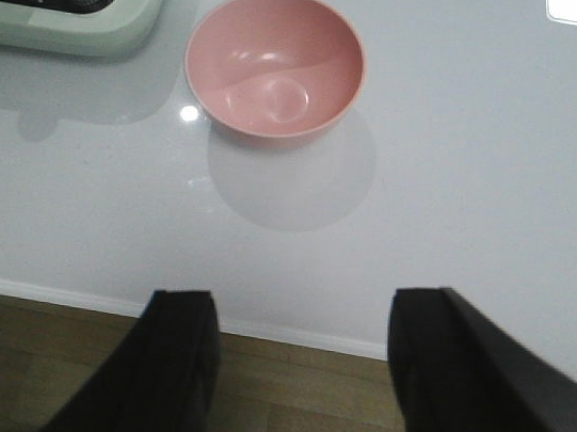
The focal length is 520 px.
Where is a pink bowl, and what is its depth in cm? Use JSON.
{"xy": [275, 60], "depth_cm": 44.5}
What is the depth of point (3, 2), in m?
0.397
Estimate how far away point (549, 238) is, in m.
0.405
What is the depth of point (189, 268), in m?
0.383
